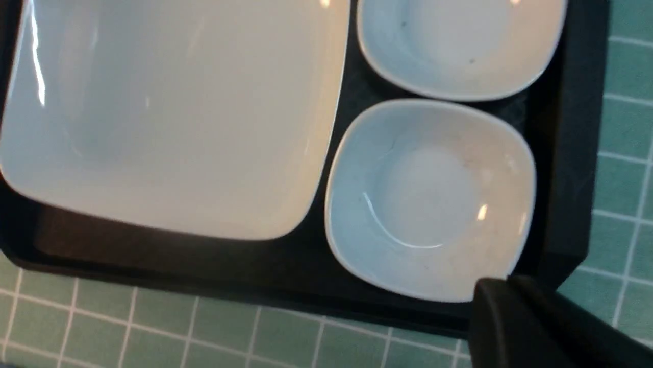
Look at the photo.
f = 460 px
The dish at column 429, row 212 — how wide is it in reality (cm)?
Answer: 12.9 cm
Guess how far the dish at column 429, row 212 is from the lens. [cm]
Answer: 32.5 cm
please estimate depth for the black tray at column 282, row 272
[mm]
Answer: 336 mm
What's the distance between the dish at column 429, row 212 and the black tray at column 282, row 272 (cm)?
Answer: 11.4 cm
